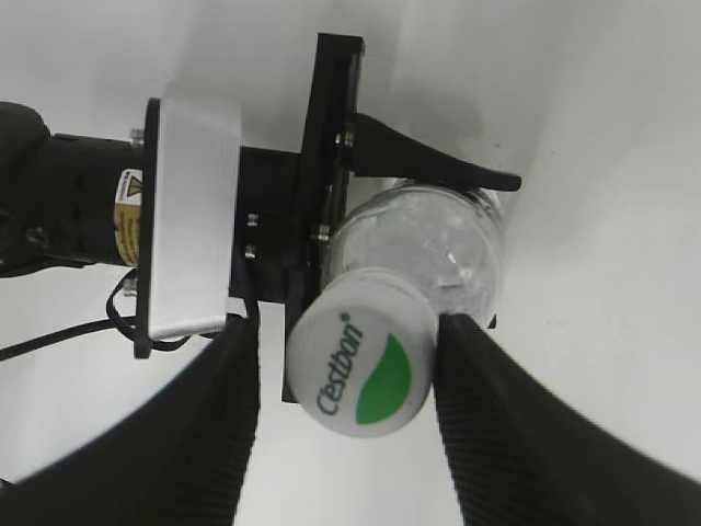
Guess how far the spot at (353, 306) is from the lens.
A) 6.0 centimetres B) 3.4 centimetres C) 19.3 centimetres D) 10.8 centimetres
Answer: D)
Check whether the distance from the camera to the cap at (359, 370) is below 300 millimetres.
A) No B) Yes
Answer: B)
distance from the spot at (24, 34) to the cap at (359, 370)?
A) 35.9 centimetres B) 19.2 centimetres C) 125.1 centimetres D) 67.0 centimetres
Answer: A)
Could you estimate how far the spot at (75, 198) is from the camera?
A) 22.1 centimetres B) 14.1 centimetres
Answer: A)
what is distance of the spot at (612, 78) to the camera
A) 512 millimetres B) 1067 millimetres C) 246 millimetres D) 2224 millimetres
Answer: C)
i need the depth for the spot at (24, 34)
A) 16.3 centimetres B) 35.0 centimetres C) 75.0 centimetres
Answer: B)
